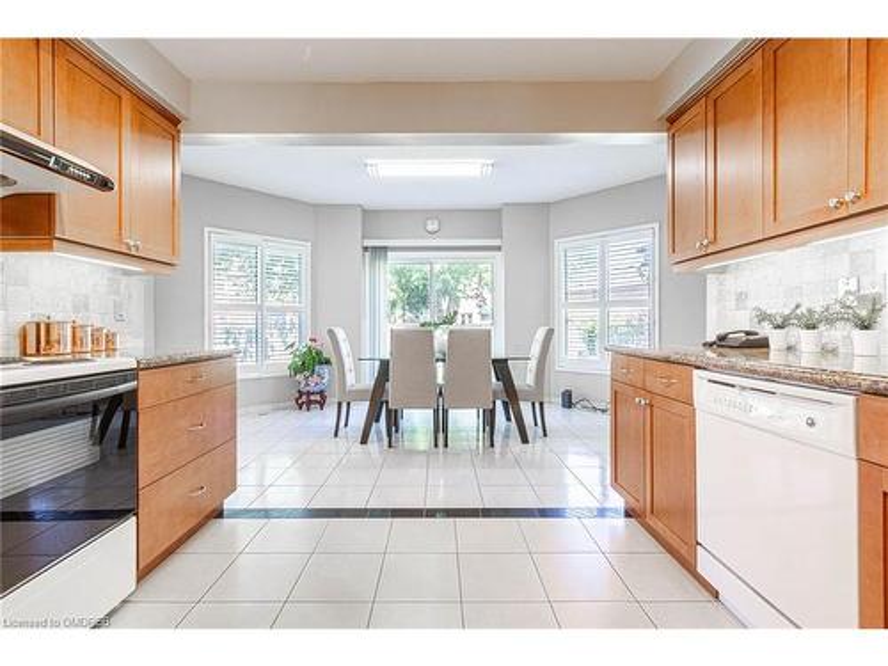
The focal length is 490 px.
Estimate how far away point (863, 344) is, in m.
1.73
